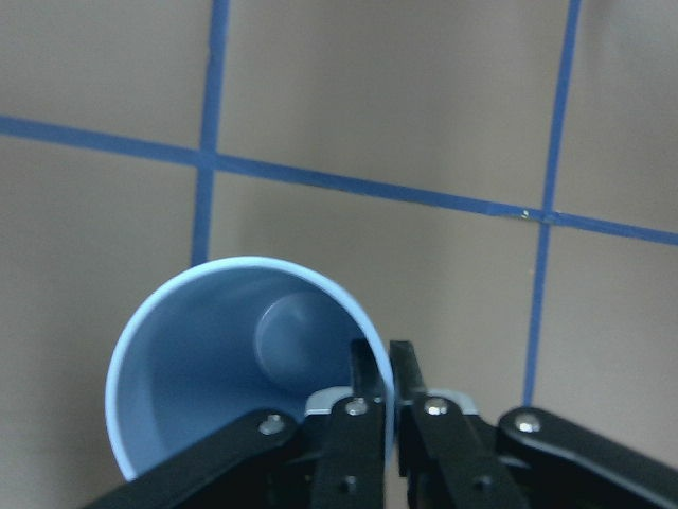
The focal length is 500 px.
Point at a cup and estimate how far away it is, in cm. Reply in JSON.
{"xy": [212, 362], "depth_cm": 20.8}
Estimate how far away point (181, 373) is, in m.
0.190
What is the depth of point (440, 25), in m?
0.322
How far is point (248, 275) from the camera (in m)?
0.195
